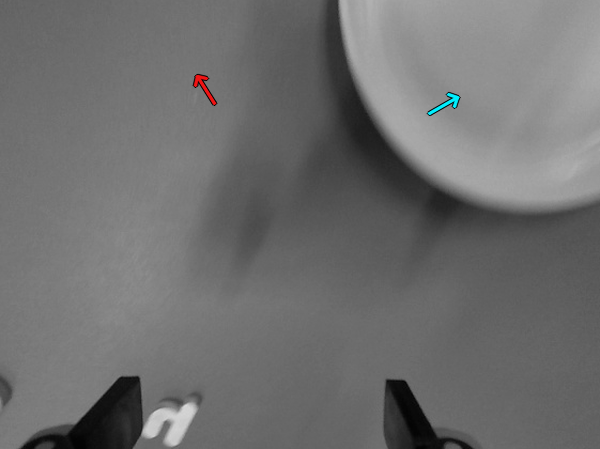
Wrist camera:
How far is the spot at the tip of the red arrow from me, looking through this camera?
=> 205 mm
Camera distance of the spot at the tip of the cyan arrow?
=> 206 mm
